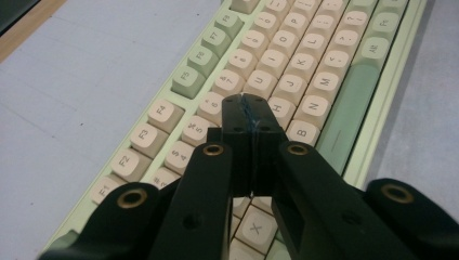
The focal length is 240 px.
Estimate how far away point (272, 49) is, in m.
0.163
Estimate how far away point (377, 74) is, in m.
0.146
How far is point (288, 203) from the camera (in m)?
0.078
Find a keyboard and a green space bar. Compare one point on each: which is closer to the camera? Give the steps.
Keyboard: at (307, 53), depth ≈ 15.8 cm
Green space bar: at (340, 131), depth ≈ 13.0 cm
Depths: 13.0 < 15.8
Closer to the camera: green space bar
